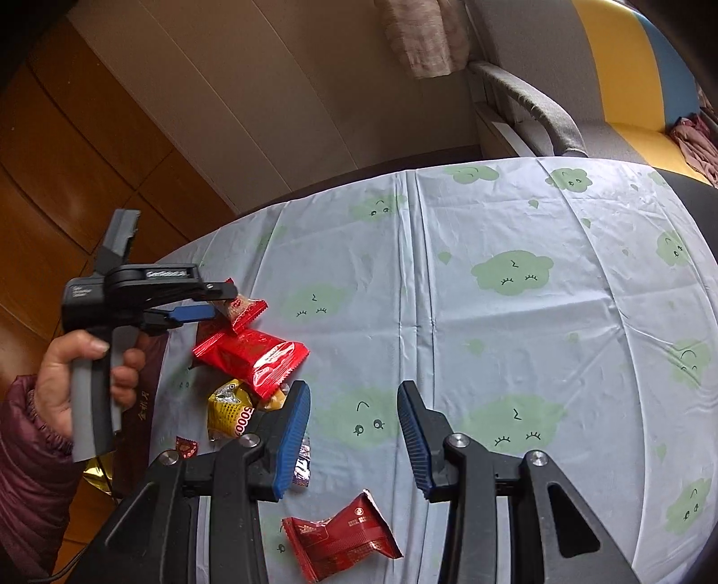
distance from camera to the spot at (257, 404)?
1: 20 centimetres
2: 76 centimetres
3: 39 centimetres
1
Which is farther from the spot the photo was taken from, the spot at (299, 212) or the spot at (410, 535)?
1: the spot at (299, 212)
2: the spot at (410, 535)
1
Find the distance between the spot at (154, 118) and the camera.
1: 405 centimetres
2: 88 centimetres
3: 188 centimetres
2
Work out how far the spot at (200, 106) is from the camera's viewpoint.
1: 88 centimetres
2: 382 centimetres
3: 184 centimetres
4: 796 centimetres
1
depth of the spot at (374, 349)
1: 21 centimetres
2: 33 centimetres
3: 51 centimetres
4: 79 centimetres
1
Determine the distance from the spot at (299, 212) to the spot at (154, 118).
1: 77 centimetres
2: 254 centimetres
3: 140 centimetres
3
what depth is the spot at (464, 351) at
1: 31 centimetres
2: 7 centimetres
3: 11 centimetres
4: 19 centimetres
4
